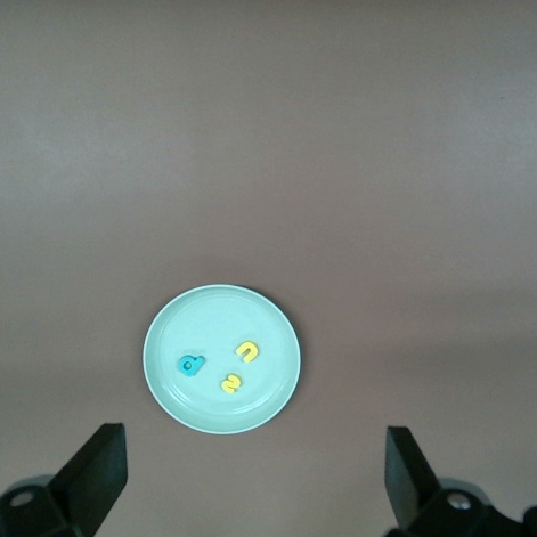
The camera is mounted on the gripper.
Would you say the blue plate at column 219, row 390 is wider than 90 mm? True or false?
true
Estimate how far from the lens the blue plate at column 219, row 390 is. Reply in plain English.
583 mm from the camera.
